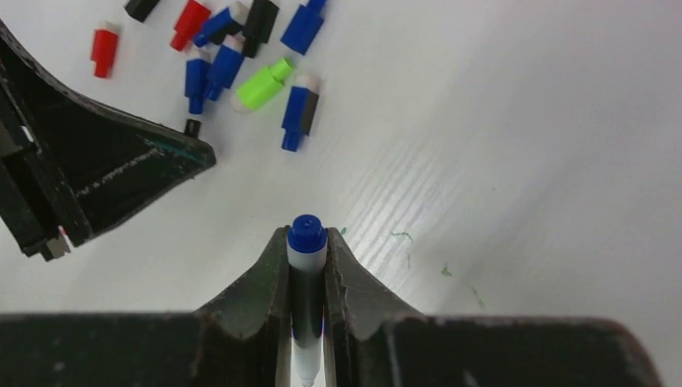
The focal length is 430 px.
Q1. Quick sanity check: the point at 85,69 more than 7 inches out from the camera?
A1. yes

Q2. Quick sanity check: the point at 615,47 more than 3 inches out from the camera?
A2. yes

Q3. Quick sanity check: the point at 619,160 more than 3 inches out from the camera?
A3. yes

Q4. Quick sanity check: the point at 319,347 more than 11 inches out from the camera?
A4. no

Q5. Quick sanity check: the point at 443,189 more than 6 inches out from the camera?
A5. yes

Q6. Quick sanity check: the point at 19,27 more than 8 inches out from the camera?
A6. yes

